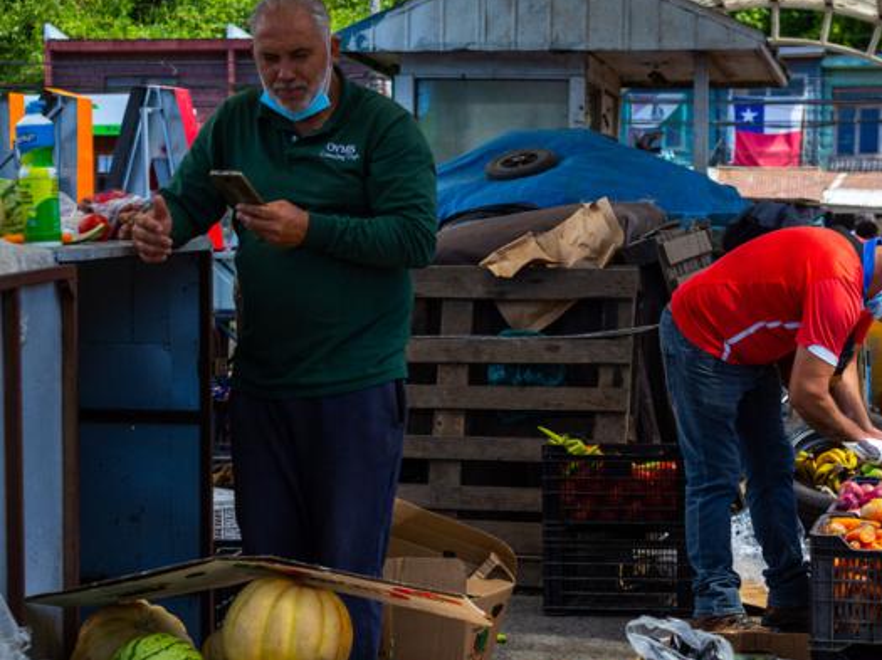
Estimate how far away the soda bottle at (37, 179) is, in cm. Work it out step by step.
Edge pixels: (33, 100), (43, 243)
Real span ~ 35.1 cm
Apparent span = sqrt((43 - 33)**2 + (243 - 100)**2) = 143 px
Focal length ~ 1740 px
Distance from the camera = focal length * real span / apparent span = 1740 * 35.1 / 143 = 427.1 cm
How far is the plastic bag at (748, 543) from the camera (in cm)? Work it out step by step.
Edge pixels: (737, 512), (759, 585)
Real span ~ 36.7 cm
Apparent span = sqrt((759 - 737)**2 + (585 - 512)**2) = 76 px
Distance from the camera = focal length * real span / apparent span = 1740 * 36.7 / 76 = 840.2 cm
